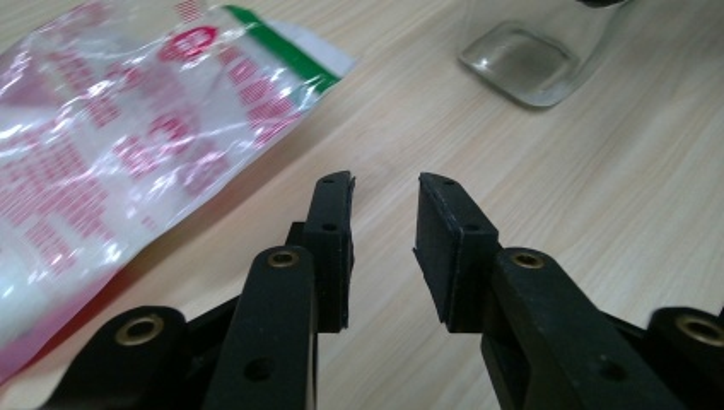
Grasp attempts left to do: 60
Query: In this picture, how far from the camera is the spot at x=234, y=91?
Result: Depth: 16.0 centimetres.
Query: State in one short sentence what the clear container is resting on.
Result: The clear container is resting on a surface with a light wood grain.
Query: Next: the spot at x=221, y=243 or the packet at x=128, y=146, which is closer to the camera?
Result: Closer: the packet at x=128, y=146
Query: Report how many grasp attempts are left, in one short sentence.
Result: There are 60 grasp attempts left to do.
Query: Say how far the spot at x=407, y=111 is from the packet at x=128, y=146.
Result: Looks like 14.1 centimetres.
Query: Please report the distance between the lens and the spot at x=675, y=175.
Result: Around 19.7 centimetres.
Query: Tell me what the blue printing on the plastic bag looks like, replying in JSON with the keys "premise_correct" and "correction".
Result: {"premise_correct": false, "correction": "The printing on the plastic bag is mostly pinkish red, not blue."}
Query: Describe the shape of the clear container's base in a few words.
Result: Square with rounded corners
